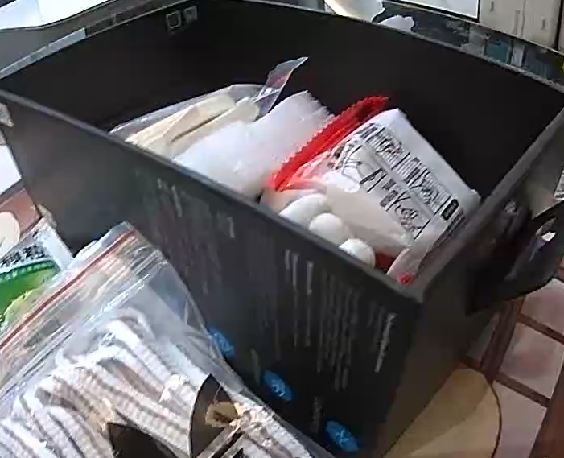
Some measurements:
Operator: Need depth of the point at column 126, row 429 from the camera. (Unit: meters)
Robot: 0.093
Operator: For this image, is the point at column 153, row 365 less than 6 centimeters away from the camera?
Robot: No.
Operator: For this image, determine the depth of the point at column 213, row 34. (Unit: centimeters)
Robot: 22.9
